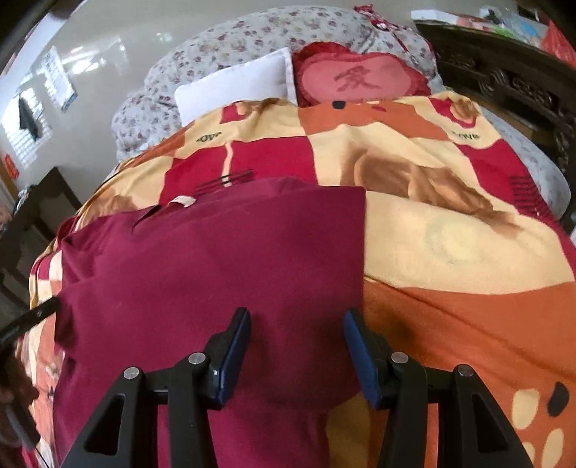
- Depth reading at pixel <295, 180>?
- Around 214 mm.
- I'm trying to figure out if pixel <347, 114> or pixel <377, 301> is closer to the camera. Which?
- Pixel <377, 301>.
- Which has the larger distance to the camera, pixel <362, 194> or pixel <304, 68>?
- Pixel <304, 68>.
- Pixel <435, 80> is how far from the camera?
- Around 609 mm.
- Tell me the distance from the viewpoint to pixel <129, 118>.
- Around 696 mm.
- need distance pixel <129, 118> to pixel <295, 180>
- Around 918 mm.
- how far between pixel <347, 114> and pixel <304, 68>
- Around 413 mm.
